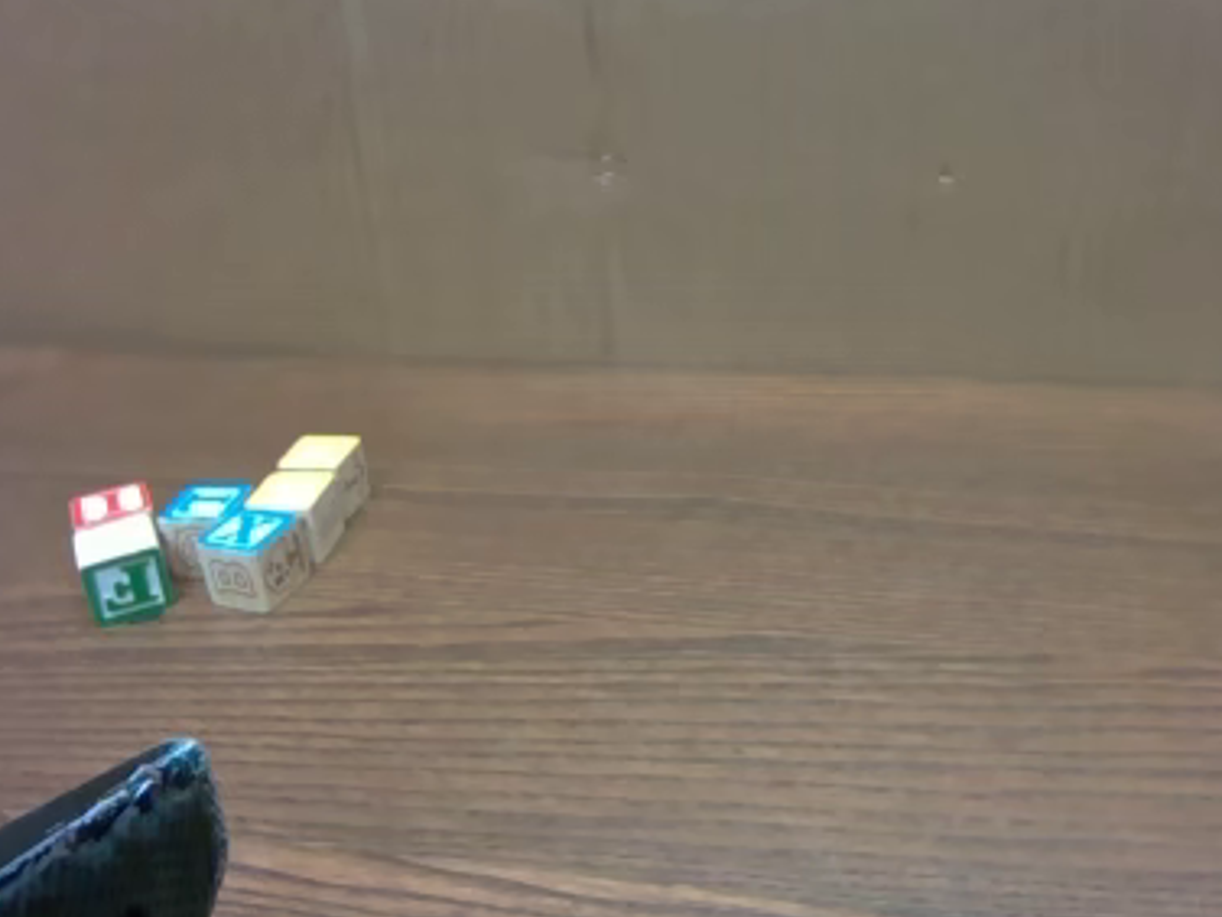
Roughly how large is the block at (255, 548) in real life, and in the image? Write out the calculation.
Real size ≈ 4.0 cm
Endpoints: (255, 512), (255, 609)
Size in the image = 609 - 512 = 97 px
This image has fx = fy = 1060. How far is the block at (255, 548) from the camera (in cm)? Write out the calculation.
Depth = focal length * real size / size in the image = 1060 * 4.0 / 97 = 43.7 cm
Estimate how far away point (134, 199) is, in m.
0.657
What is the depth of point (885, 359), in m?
0.626
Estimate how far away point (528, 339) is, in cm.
65.5
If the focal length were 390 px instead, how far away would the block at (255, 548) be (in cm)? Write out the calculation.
Depth = focal length * real size / size in the image = 390 * 4.0 / 97 = 16.1 cm
